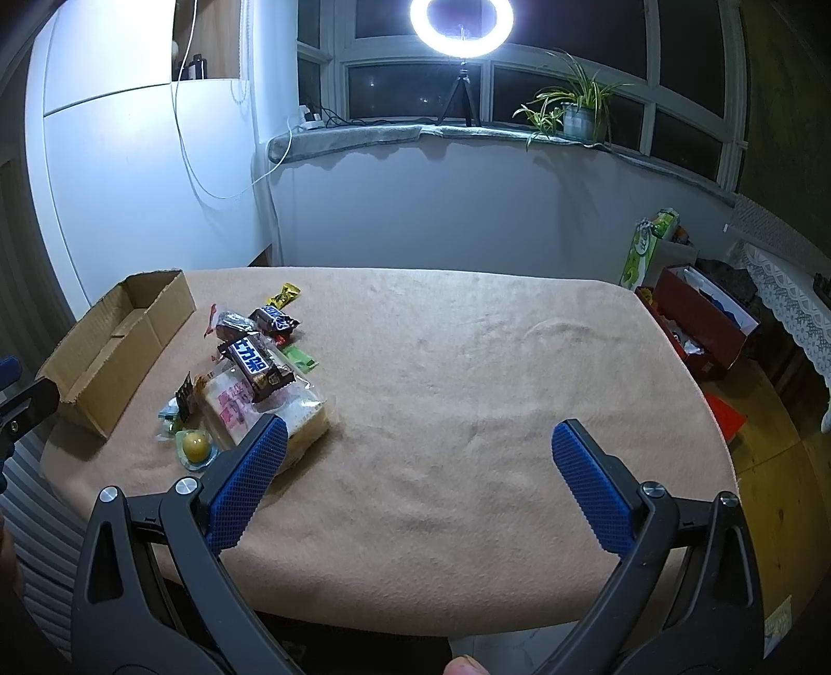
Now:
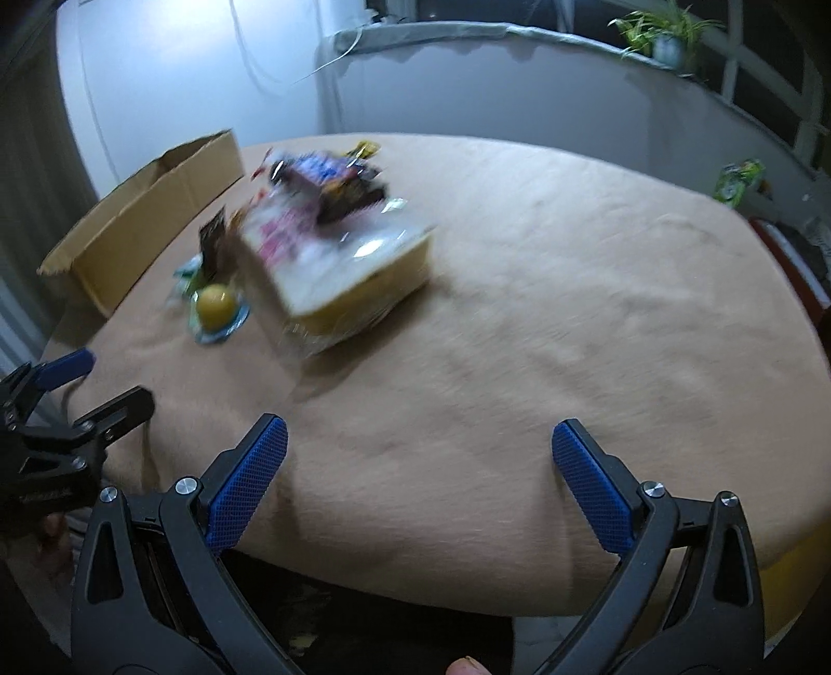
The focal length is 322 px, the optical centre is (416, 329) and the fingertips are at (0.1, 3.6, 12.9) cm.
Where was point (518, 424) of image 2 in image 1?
[380, 520]
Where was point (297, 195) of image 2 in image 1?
[238, 373]
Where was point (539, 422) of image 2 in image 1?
[392, 519]
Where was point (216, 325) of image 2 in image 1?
[198, 460]
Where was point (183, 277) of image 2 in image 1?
[166, 419]
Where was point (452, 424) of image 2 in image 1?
[343, 521]
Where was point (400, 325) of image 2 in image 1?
[312, 461]
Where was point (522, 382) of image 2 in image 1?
[384, 495]
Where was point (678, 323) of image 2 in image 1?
[518, 436]
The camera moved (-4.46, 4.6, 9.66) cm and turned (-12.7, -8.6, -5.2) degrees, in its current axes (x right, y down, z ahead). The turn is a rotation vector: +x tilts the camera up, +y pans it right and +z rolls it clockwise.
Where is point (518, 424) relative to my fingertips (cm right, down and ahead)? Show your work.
In image 1: (380, 520)
Lens distortion: too large to triangulate
Estimated depth ≈ 12.2 cm
Right of the camera ≈ 4.2 cm
Down from the camera ≈ 3.9 cm
Offset = (right, down, depth) - fingertips = (4.2, 3.9, 12.2) - (0.1, 3.6, 12.9) = (4.1, 0.3, -0.7) cm
Between the fingers? maybe
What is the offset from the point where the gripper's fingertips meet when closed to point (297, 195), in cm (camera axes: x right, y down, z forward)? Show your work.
In image 1: (238, 373)
Lens distortion: too large to triangulate
Estimated depth ≈ 16.2 cm
Right of the camera ≈ -6.7 cm
Down from the camera ≈ -7.6 cm
Offset = (right, down, depth) - fingertips = (-6.7, -7.6, 16.2) - (0.1, 3.6, 12.9) = (-6.8, -11.2, 3.3) cm
Between the fingers? no
